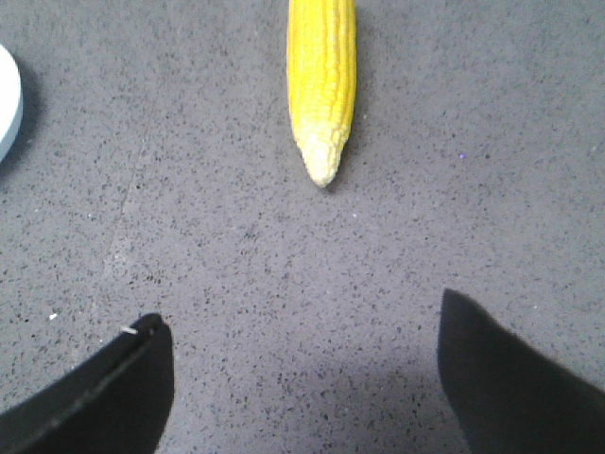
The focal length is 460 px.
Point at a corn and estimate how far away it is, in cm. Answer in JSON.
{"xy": [322, 65], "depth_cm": 30.1}
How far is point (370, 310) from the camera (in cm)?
26.7
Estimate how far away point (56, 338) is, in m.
0.26
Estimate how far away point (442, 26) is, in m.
0.38
